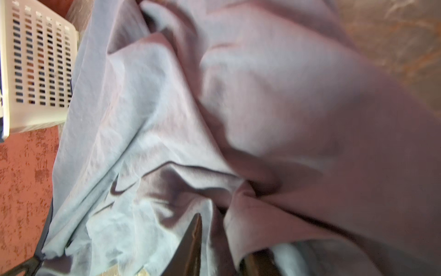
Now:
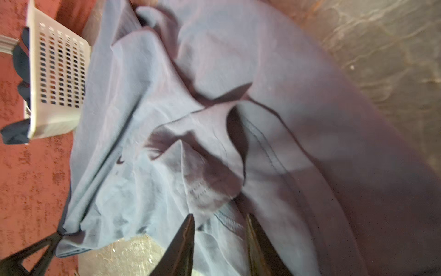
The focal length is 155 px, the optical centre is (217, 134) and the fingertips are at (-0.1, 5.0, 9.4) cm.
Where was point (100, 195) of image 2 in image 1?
[90, 221]
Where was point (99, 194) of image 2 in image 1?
[90, 219]
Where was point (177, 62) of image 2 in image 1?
[201, 100]
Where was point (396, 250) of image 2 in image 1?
out of view
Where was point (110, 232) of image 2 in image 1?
[102, 264]
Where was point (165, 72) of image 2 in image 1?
[184, 109]
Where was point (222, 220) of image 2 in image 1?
out of view
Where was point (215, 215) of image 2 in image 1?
out of view
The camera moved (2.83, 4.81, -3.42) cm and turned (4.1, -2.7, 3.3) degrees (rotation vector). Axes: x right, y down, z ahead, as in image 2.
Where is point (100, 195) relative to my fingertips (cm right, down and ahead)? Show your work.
In image 1: (90, 221)
Lens distortion: small
Corrected for the turn = (90, 221) rotated by (-4.1, 2.7, -3.3) degrees = (102, 240)
Parallax in y = 240 - 195 = 45 px
Pixels from centre = 240 - 134 = 106 px
Depth = (focal length × move down - pixels from centre × move ahead) / parallax = (155 × 4.81 - 106 × (-3.42)) / 45 = (745.55 - (-362.52)) / 45 = 1108.07 / 45 = 24.6 cm
Right of the camera ≈ -18.7 cm
Down from the camera ≈ 9.1 cm
Offset = (right, down, depth) - fingertips = (-18.7, 9.1, 24.6) - (-0.1, 5.0, 9.4) = (-18.6, 4.1, 15.2) cm
Is that point where the fingertips would close? no
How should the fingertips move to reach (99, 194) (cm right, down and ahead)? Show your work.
In image 1: (90, 219)
Lens distortion: small
Corrected for the turn = (90, 219) rotated by (-4.1, 2.7, -3.3) degrees = (102, 238)
Parallax in y = 238 - 194 = 44 px
Pixels from centre = 238 - 134 = 104 px
Depth = (focal length × move down - pixels from centre × move ahead) / parallax = (155 × 4.81 - 104 × (-3.42)) / 44 = (745.55 - (-355.68)) / 44 = 1101.23 / 44 = 25.0 cm
Right of the camera ≈ -19.2 cm
Down from the camera ≈ 9.0 cm
Offset = (right, down, depth) - fingertips = (-19.2, 9.0, 25.0) - (-0.1, 5.0, 9.4) = (-19.1, 4.0, 15.6) cm
Is that point where the fingertips would close? no
